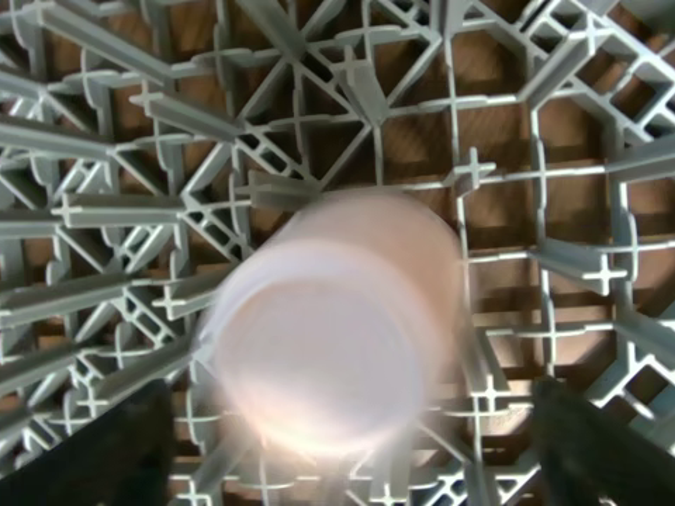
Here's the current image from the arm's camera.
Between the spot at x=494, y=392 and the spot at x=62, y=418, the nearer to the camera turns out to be the spot at x=494, y=392.
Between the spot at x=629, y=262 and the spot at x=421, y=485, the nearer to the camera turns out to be the spot at x=629, y=262.
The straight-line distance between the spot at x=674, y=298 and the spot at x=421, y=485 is 15.8 cm.
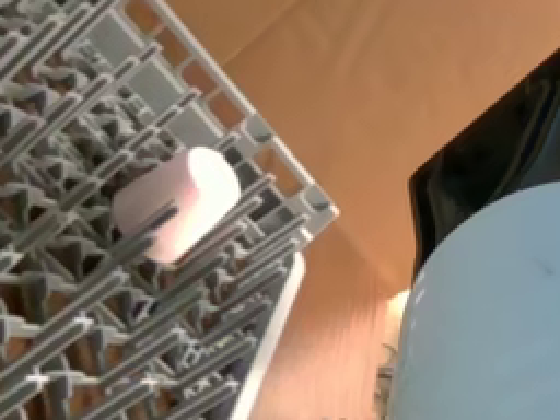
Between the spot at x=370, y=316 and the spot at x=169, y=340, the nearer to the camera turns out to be the spot at x=169, y=340.
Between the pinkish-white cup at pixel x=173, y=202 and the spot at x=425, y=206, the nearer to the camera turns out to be the spot at x=425, y=206.
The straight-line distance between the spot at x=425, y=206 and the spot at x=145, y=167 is 55.0 cm.
